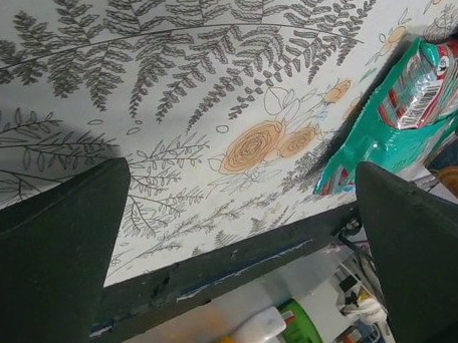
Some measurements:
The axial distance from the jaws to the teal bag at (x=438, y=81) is 8.3 cm.
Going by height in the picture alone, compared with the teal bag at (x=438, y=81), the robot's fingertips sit lower.
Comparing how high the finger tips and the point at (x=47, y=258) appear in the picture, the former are higher.
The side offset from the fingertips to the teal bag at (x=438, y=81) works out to 11.4 cm to the right.
